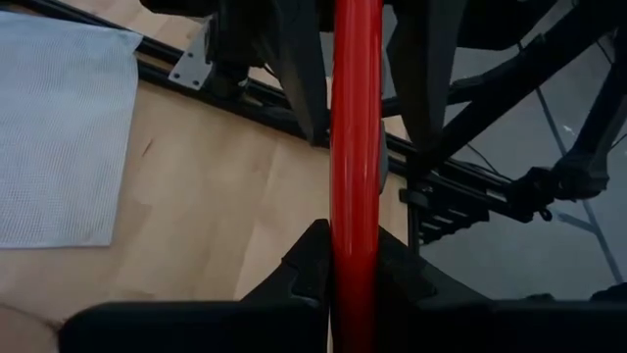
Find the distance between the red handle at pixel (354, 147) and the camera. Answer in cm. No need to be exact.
Depth: 8 cm.
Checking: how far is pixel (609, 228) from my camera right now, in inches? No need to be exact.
Roughly 83 in from the viewpoint.
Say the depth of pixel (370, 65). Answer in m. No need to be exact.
Looks like 0.08 m.
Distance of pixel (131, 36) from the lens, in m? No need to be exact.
0.49 m.
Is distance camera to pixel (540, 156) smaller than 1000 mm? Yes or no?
No.
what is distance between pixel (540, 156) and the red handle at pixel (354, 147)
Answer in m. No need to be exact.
Roughly 2.60 m.
